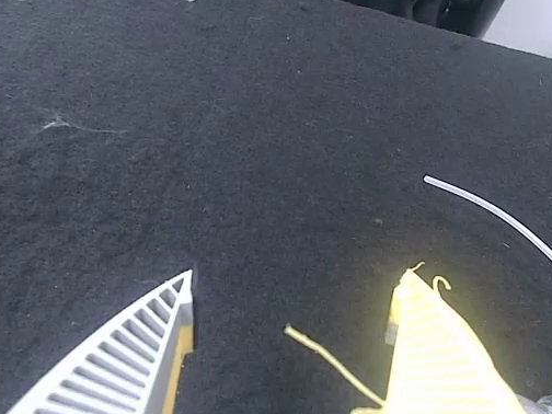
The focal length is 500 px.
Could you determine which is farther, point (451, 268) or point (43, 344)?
point (451, 268)

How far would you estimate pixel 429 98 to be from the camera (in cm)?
33.3

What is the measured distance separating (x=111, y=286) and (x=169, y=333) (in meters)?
0.11

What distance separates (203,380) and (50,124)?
0.541ft

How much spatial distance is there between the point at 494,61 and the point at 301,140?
0.607ft

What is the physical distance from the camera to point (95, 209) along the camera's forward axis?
23.2 centimetres

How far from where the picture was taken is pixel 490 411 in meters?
0.09

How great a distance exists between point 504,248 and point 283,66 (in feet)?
0.58

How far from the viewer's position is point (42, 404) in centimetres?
8.4

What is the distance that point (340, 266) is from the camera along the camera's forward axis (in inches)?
9.16

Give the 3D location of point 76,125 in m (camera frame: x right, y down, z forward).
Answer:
(-0.109, -0.044, 0.268)

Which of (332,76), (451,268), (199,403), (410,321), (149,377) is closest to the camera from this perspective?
(149,377)

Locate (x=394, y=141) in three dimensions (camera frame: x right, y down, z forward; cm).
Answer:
(7.0, -3.8, 29.7)

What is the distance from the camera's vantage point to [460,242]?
0.828ft

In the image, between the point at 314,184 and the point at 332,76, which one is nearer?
the point at 314,184

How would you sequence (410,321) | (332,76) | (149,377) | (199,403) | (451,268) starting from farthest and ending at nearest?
1. (332,76)
2. (451,268)
3. (199,403)
4. (410,321)
5. (149,377)

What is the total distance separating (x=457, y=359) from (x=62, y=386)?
0.249 feet

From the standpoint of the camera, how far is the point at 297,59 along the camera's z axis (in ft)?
1.12

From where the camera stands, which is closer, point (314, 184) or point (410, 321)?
point (410, 321)

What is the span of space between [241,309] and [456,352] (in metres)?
0.12

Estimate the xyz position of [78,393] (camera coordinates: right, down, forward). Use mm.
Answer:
(-35, 33, 87)

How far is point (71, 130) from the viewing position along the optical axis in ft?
0.87

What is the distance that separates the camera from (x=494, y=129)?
320 millimetres
